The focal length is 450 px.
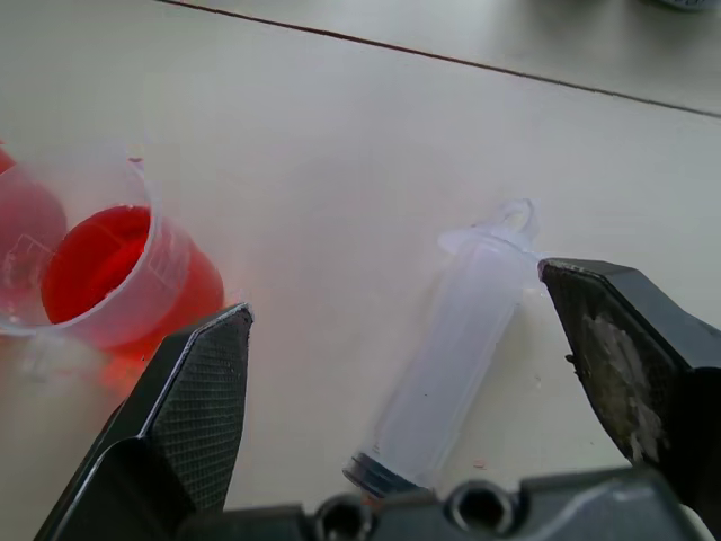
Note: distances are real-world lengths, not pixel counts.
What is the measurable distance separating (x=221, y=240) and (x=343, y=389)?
0.102m

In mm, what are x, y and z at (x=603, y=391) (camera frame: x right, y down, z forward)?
(44, 21, 77)

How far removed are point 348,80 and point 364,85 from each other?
1.0 centimetres

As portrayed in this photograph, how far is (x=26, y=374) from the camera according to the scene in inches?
8.47

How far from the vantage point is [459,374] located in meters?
0.200

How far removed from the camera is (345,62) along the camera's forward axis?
11.11 inches

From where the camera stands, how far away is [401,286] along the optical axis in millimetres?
223

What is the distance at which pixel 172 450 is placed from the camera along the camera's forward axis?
6.4 cm

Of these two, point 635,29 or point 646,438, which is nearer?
point 646,438

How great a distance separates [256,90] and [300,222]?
9.7 centimetres

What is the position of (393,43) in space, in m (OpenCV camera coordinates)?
(0.026, -0.149, 0.288)

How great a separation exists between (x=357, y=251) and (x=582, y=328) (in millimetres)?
158

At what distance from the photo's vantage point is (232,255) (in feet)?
0.767

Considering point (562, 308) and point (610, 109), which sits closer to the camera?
point (562, 308)

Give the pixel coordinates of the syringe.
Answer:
(451, 348)

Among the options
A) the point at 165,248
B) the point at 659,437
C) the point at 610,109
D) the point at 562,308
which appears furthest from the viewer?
the point at 610,109

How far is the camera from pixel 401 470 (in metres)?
0.185

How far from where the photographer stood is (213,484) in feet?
0.235
